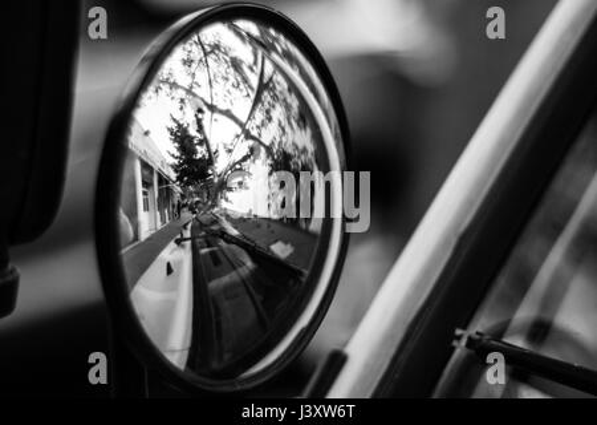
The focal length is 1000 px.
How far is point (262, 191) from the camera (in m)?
0.354
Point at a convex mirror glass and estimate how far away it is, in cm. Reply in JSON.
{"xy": [228, 195], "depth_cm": 33.8}
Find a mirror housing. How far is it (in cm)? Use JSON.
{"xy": [223, 233], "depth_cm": 33.8}
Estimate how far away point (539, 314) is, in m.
0.378
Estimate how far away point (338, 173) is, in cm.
37.4
